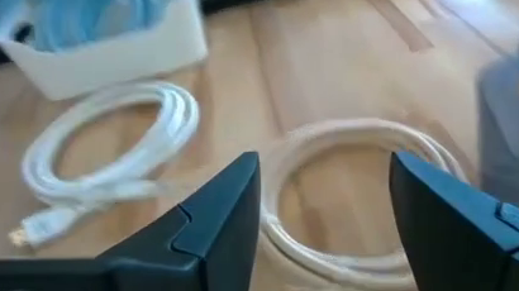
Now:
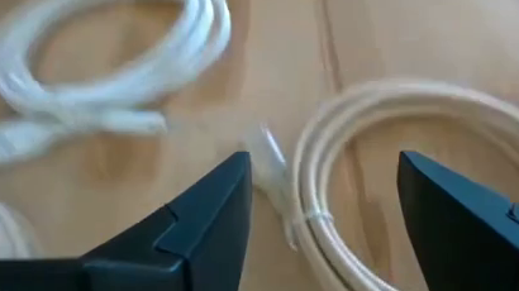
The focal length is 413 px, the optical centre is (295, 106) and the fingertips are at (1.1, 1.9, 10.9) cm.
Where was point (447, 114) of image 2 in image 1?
[363, 140]
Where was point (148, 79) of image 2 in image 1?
[144, 158]
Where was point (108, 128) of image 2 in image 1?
[119, 197]
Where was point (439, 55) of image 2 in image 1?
[354, 100]
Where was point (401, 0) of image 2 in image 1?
[324, 68]
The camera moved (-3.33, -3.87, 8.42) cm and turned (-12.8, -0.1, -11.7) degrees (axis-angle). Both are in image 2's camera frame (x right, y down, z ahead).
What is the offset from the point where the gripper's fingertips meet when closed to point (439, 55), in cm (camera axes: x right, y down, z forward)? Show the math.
Same point in image 1: (354, 100)
Lens distortion: small
With the camera's turn undone = (354, 100) rotated by (12.8, 0.1, 11.7) degrees = (366, 19)
Parallax in x = 366 - 439 = -73 px
Pixels from centre = 366 - 295 = 71 px
Depth = (focal length · move right - pixels from centre · move ahead) / parallax = (413 · (-3.33) - 71 · 8.42) / (-73) = (-1375.29 - 597.82) / (-73) = -1973.11 / (-73) = 27.0 cm
Right of the camera = (x - centre x) · depth / focal length = (439 - 295) · 27.0 / 413 = 9.4 cm
Down from the camera = (y - centre y) · depth / focal length = (55 - 106) · 27.0 / 413 = -3.3 cm
Offset = (right, down, depth) - fingertips = (9.4, -3.3, 27.0) - (1.1, 1.9, 10.9) = (8.3, -5.2, 16.1) cm
Between the fingers? no
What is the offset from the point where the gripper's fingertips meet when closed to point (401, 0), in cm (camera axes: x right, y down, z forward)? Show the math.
Same point in image 1: (324, 68)
Lens distortion: small
With the camera's turn undone = (324, 68) rotated by (12.8, 0.1, 11.7) degrees = (343, -21)
Parallax in x = 343 - 401 = -58 px
Pixels from centre = 343 - 295 = 48 px
Depth = (focal length · move right - pixels from centre · move ahead) / parallax = (413 · (-3.33) - 48 · 8.42) / (-58) = (-1375.29 - 404.16) / (-58) = -1779.45 / (-58) = 30.7 cm
Right of the camera = (x - centre x) · depth / focal length = (401 - 295) · 30.7 / 413 = 7.9 cm
Down from the camera = (y - centre y) · depth / focal length = (0 - 106) · 30.7 / 413 = -7.9 cm
Offset = (right, down, depth) - fingertips = (7.9, -7.9, 30.7) - (1.1, 1.9, 10.9) = (6.8, -9.8, 19.8) cm
Between the fingers? no
